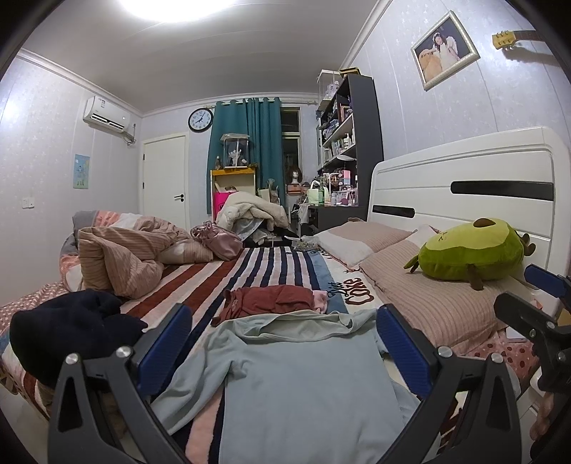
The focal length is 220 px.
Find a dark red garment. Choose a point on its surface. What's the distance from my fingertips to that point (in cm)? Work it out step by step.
Where the fingertips would meet: pixel (283, 298), depth ≈ 13.1 cm
Dark red garment: pixel (244, 302), depth ≈ 59.6 cm
Forward = object depth - fingertip depth = 59.6 - 13.1 = 46.5 cm
Right of the fingertips ≈ -10.9 cm
Down from the fingertips ≈ 13.7 cm
Distance = √(forward² + right² + down²) = √(46.5² + (-10.9)² + 13.7²) = 49.7 cm
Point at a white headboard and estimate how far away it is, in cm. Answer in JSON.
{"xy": [429, 186], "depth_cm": 91.4}
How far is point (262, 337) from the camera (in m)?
0.473
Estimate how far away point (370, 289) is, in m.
0.752
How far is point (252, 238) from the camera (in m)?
2.087
